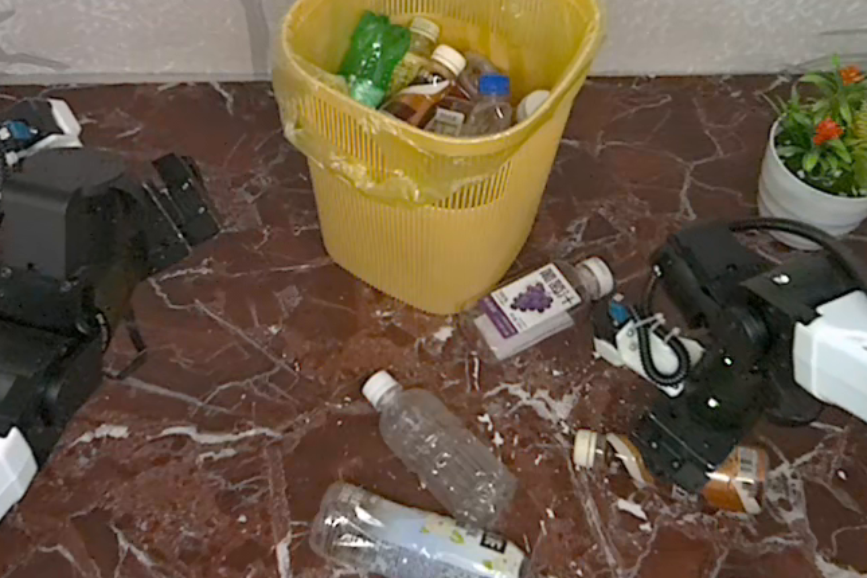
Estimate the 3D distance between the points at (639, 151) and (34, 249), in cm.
81.0
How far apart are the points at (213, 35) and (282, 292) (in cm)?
35.5
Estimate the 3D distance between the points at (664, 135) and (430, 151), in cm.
49.8
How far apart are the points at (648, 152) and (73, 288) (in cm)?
79.6
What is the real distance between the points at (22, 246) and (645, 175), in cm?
78.3
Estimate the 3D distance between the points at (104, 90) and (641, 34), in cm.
67.3
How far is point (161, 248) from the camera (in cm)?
68.6
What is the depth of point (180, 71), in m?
1.270
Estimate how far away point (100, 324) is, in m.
0.588
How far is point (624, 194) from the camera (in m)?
1.122
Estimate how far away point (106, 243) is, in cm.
57.8
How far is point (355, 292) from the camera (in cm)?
103.9
